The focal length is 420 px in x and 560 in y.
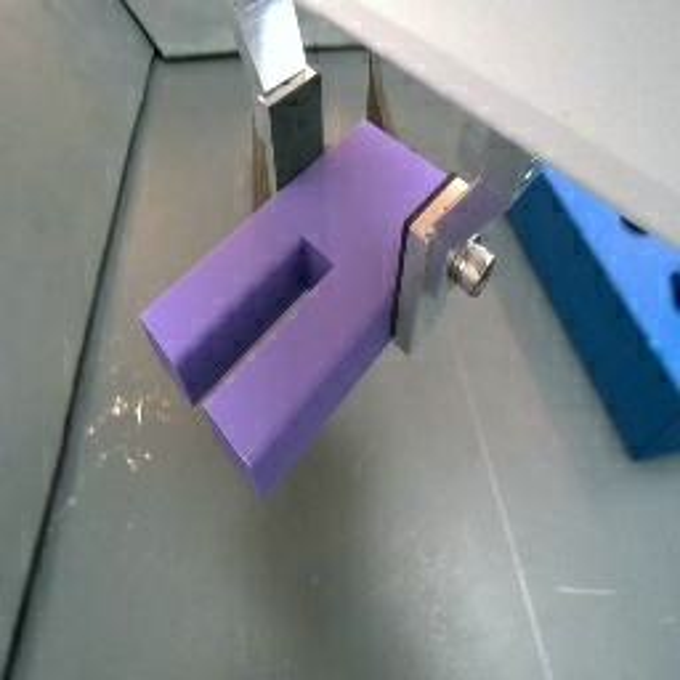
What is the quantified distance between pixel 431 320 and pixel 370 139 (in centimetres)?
6.6

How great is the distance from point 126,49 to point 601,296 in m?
0.476

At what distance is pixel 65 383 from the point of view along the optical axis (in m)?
0.254

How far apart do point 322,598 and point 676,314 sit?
0.732ft

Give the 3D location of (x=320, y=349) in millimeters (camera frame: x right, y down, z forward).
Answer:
(-4, 2, 124)

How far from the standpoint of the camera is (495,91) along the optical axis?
0.220ft

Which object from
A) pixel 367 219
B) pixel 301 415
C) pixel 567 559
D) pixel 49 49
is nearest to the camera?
pixel 301 415

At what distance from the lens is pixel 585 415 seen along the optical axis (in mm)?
254

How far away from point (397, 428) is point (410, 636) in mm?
85

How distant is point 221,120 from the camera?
41.1 cm

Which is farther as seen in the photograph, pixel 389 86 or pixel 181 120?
pixel 389 86

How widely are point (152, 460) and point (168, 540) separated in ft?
0.128

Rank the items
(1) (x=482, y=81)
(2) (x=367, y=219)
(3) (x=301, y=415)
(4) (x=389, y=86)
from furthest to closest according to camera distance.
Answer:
(4) (x=389, y=86) → (2) (x=367, y=219) → (3) (x=301, y=415) → (1) (x=482, y=81)

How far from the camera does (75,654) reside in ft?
0.643

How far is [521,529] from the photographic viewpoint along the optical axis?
0.727 ft

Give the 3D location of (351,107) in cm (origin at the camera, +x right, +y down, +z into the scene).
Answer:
(2.0, -17.7, 42.0)

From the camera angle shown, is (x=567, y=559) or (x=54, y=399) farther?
(x=54, y=399)

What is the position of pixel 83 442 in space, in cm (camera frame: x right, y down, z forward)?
(-15.0, 4.6, 24.8)

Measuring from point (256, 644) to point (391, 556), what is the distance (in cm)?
7.4

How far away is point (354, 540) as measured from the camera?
0.220 meters

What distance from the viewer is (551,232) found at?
0.288 meters

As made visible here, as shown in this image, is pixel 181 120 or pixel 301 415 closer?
pixel 301 415

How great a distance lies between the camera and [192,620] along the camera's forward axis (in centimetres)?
20.3
